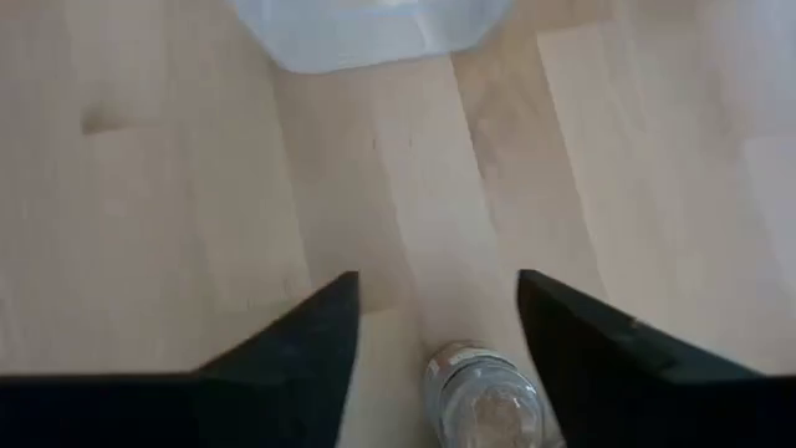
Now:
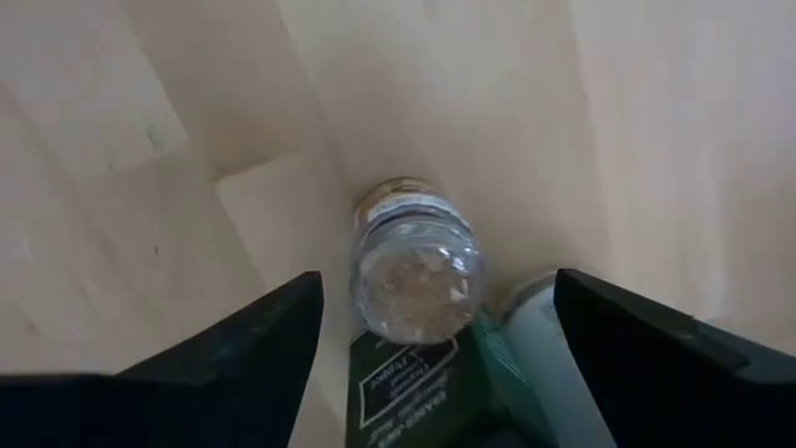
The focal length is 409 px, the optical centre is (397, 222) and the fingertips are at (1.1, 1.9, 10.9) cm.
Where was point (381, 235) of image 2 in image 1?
[460, 379]
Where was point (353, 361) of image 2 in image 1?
out of view
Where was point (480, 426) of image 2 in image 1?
out of view
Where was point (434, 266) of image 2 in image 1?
[507, 402]
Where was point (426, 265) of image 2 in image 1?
[499, 400]
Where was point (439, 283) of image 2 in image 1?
[512, 416]
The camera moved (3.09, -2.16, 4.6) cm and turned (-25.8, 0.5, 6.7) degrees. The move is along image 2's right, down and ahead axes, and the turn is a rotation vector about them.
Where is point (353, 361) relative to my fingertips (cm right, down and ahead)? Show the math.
In image 1: out of view, so can't triangulate
Estimated depth: about 16.4 cm
Right of the camera = (x - centre x) * depth / focal length = (353 - 397) * 16.4 / 409 = -1.8 cm
Down from the camera = (y - centre y) * depth / focal length = (361 - 222) * 16.4 / 409 = 5.6 cm
From the fingertips = (right, down, depth) - fingertips = (-1.8, 5.6, 16.4) - (1.1, 1.9, 10.9) = (-2.9, 3.7, 5.5) cm
Between the fingers? no
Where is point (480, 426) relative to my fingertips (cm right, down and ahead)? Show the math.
In image 1: out of view, so can't triangulate
Estimated depth: about 9.9 cm
Right of the camera = (x - centre x) * depth / focal length = (480 - 397) * 9.9 / 409 = 2.0 cm
Down from the camera = (y - centre y) * depth / focal length = (426 - 222) * 9.9 / 409 = 4.9 cm
From the fingertips = (right, down, depth) - fingertips = (2.0, 4.9, 9.9) - (1.1, 1.9, 10.9) = (0.9, 3.0, -1.0) cm
Between the fingers? no
